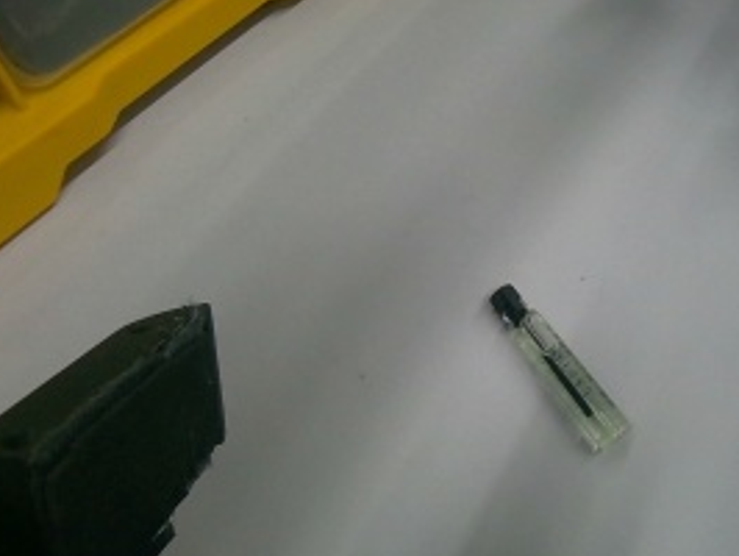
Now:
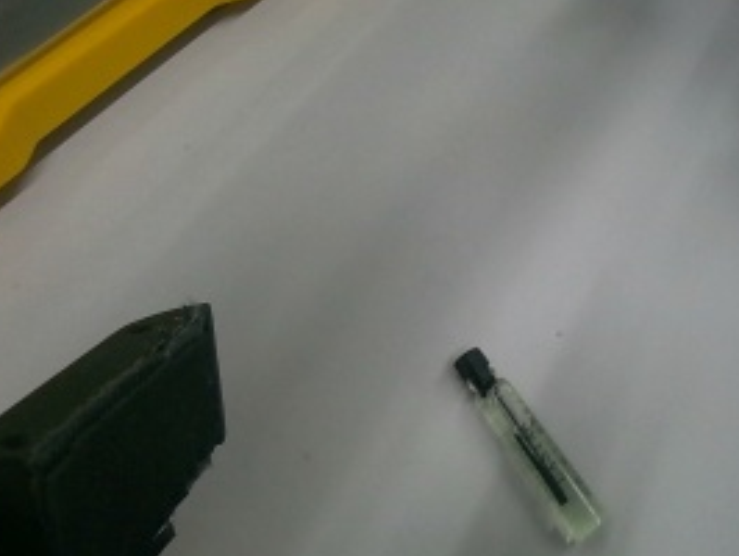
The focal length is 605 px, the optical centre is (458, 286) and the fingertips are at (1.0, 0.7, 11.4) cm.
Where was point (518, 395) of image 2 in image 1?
[547, 324]
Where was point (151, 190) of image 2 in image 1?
[218, 153]
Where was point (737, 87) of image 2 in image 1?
out of view
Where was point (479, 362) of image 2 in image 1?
[512, 296]
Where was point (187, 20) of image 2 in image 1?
[246, 10]
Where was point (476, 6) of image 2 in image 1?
[499, 3]
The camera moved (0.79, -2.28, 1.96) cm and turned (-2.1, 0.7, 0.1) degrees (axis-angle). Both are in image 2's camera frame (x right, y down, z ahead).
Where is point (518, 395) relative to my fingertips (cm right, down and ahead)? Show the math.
Match in image 1: (547, 324)
Lens distortion: small
Corrected for the turn = (547, 324) rotated by (2.1, -0.7, -0.1) degrees = (539, 302)
Disparity in y = 302 − 395 = -93 px
Pixels from centre = 302 − 286 = 16 px
Depth = (focal length × move down − pixels from centre × move ahead) / disparity = (605 × (-2.28) − 16 × 1.96) / (-93) = (-1379.4 − 31.36) / (-93) = -1410.76 / (-93) = 15.2 cm
Right of the camera = (x − centre x) × depth / focal length = (518 − 458) × 15.2 / 605 = 1.5 cm
Down from the camera = (y − centre y) × depth / focal length = (395 − 286) × 15.2 / 605 = 2.7 cm
Offset = (right, down, depth) − fingertips = (1.5, 2.7, 15.2) − (1.0, 0.7, 11.4) = (0.5, 2.0, 3.8) cm
Is that point where the fingertips would close? no
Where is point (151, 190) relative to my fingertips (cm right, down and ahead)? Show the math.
Match in image 1: (218, 153)
Lens distortion: small
Corrected for the turn = (218, 153) rotated by (2.1, -0.7, -0.1) degrees = (207, 129)
Disparity in y = 129 − 190 = -61 px
Pixels from centre = 129 − 286 = -157 px
Depth = (focal length × move down − pixels from centre × move ahead) / disparity = (605 × (-2.28) − (-157) × 1.96) / (-61) = (-1379.4 − (-307.72)) / (-61) = -1071.68 / (-61) = 17.6 cm
Right of the camera = (x − centre x) × depth / focal length = (151 − 458) × 17.6 / 605 = -8.9 cm
Down from the camera = (y − centre y) × depth / focal length = (190 − 286) × 17.6 / 605 = -2.8 cm
Offset = (right, down, depth) − fingertips = (-8.9, -2.8, 17.6) − (1.0, 0.7, 11.4) = (-9.9, -3.5, 6.2) cm
Is that point where the fingertips would close? no
